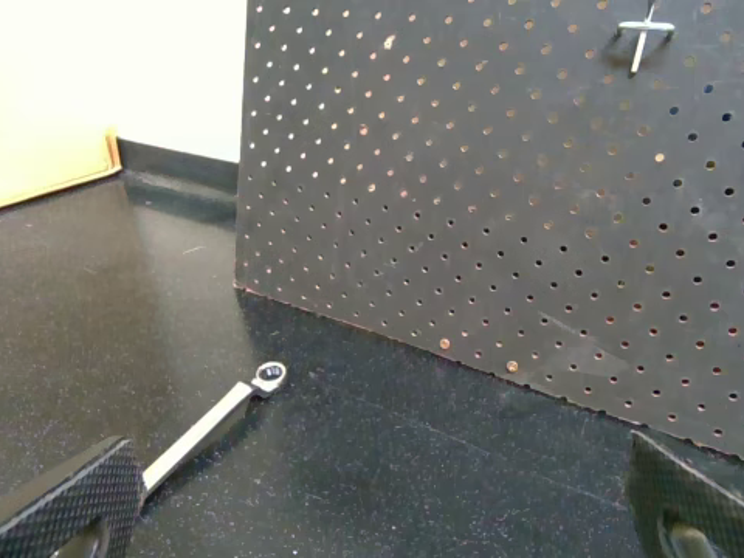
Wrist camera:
> How much more forward travel do the fingers need to be level with the dull grey perforated pegboard seen at <578, 223>?
238 mm
> Quick one: lateral offset from the jaws to the dull grey perforated pegboard seen at <578, 223>?
116 mm to the right
